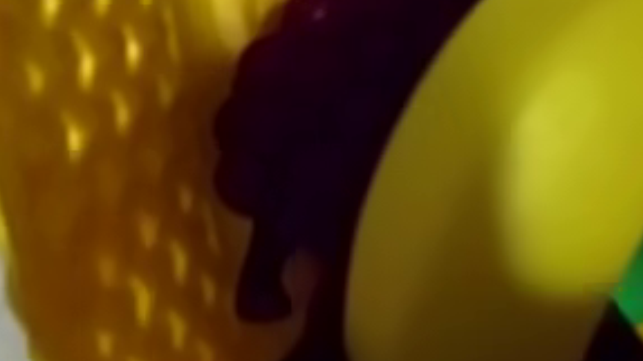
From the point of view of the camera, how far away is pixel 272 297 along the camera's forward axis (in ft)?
0.707

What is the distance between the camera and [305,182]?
199 mm

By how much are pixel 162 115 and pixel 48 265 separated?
0.058 metres

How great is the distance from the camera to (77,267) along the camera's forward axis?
17.5cm

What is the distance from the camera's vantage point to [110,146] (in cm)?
19.1

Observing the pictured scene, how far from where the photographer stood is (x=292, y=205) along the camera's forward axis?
7.95 inches

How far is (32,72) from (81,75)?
0.019 meters

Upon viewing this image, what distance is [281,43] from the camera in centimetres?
19.7

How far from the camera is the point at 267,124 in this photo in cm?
19.9

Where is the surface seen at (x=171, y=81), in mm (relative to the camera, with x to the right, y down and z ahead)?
(-38, -24, 215)

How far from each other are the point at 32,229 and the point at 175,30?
79mm

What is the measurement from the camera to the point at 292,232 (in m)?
0.205

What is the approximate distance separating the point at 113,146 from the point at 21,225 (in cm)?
4.0

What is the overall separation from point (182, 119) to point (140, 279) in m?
0.042

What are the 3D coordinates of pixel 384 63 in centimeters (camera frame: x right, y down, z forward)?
(1.4, -2.6, 19.1)

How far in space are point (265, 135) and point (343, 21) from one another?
0.031m

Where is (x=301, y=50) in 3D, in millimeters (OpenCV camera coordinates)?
(-5, -29, 196)

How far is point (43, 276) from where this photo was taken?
0.531 ft
